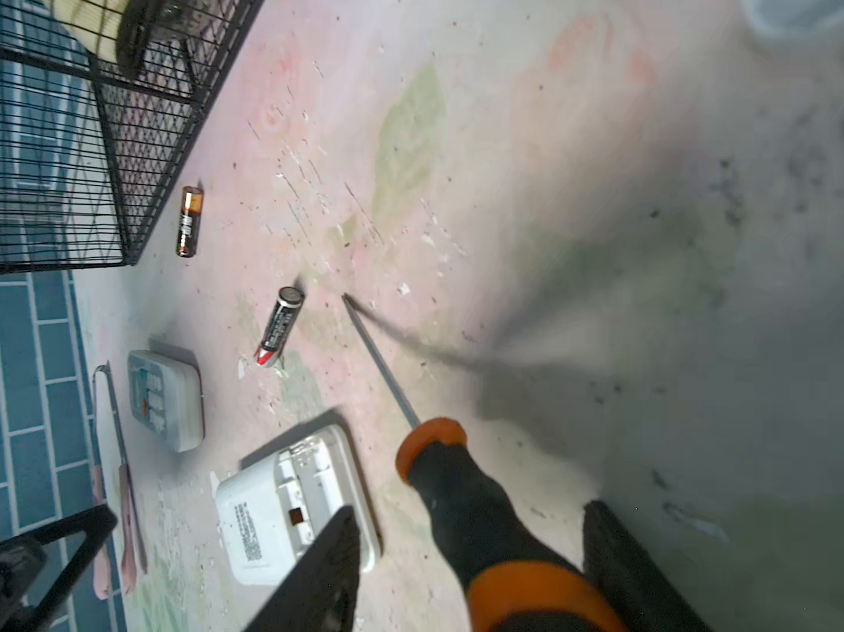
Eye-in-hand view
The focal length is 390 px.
Query: In the left-right direction, how far is the copper-ended battery located at <190, 195> from the fingers?
(1) right: 16.5 centimetres
(2) left: 16.5 centimetres
Result: 2
Query: Guess how far the copper-ended battery located at <190, 195> is from the lens.
(1) 13.0 centimetres
(2) 24.0 centimetres
(3) 44.2 centimetres
(4) 81.6 centimetres
Result: 2
Query: tell me up or down in the wrist image to point at the copper-ended battery located at <190, 195>
(1) up
(2) down
Result: 1
